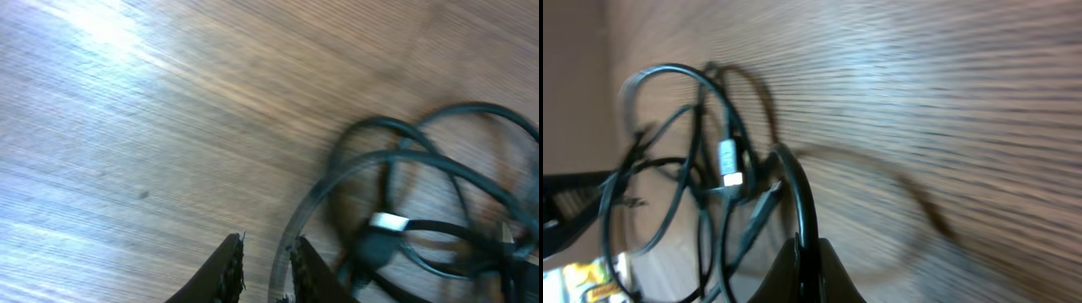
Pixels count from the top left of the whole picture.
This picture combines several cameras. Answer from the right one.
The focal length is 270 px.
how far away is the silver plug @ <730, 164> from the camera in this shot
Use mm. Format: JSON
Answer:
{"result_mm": 186}
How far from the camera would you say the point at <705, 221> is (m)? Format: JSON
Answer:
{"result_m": 0.265}
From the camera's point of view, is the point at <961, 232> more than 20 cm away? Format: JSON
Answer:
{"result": false}
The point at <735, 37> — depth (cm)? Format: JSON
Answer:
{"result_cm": 18.7}
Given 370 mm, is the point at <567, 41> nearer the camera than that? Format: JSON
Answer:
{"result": false}
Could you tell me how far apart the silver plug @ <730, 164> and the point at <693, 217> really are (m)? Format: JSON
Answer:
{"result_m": 0.141}
